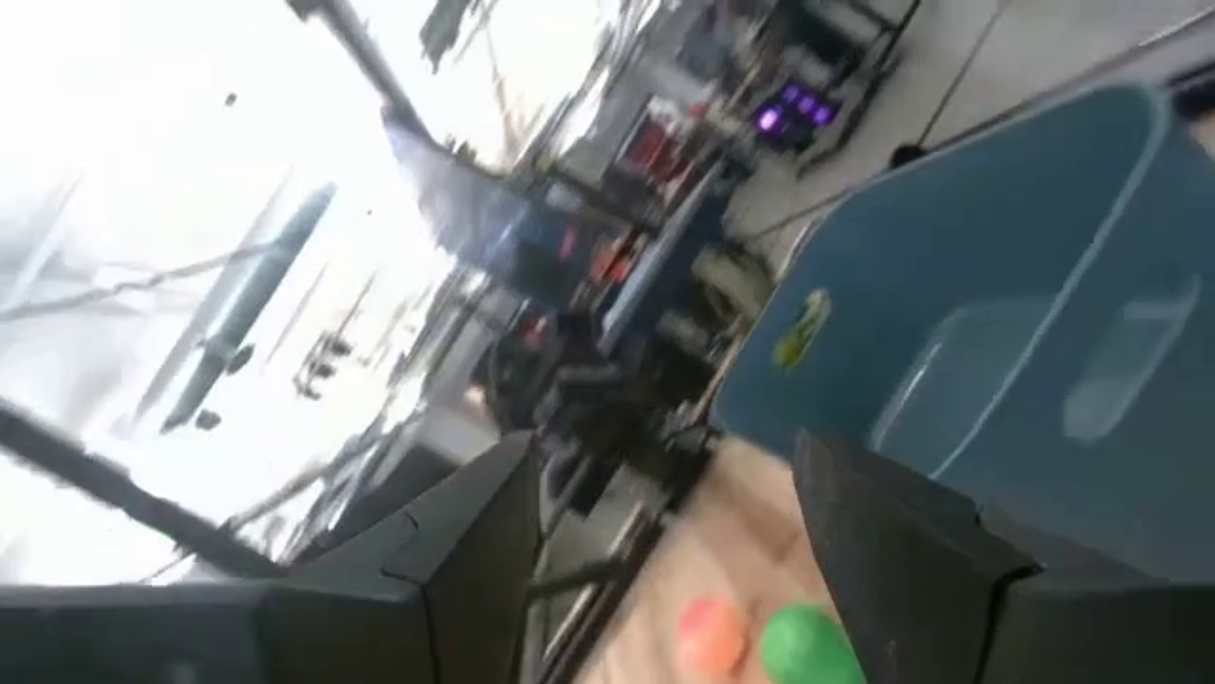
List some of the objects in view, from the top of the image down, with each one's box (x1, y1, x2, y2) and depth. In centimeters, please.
- blue plastic bin: [714, 86, 1215, 580], 37.1 cm
- orange ball: [678, 597, 748, 676], 44.3 cm

